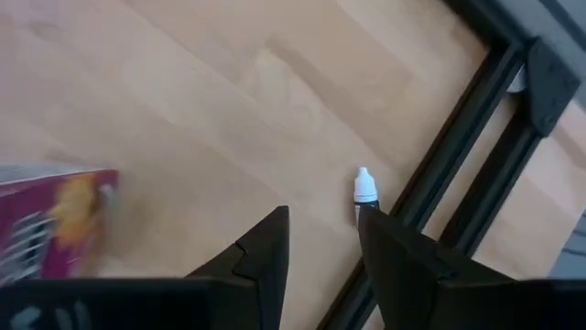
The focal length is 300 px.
Distance of the black frame rail from the lens? (Unit: cm) A rough figure will do. Digits only.

24

Do we move right or left to line up with the black frame rail?

right

Looking down from my wrist, is the white cap off to my left?

No

how about the black frame rail, up or down from the tool axis in the gripper cam?

up

how far forward along the gripper's pointing direction is the white cap relative to the finger tips
(Unit: cm) A rough figure will do. Digits only.

11

